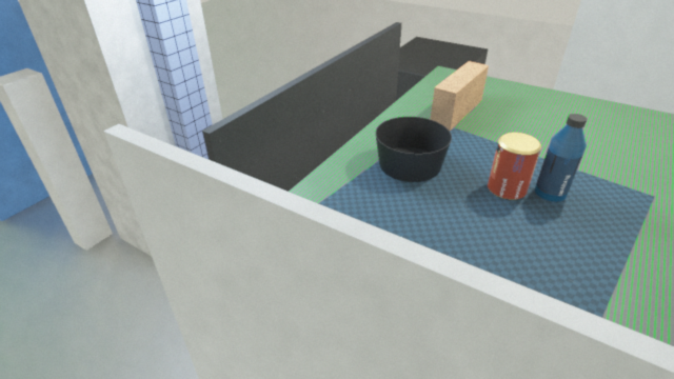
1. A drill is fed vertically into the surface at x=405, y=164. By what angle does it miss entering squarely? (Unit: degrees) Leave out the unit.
81
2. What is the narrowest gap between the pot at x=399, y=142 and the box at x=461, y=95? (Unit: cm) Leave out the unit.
10.8
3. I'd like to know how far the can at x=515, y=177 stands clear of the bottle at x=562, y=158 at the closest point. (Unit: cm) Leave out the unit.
1.7
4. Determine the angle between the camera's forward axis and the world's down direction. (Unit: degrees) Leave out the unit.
53
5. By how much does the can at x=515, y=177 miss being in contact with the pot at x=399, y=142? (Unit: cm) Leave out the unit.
8.7
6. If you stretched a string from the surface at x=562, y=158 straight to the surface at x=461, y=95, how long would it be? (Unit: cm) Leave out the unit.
32.3
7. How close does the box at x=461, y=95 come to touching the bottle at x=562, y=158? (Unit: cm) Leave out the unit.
25.8
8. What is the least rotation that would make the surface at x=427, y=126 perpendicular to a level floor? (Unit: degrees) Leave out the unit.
9
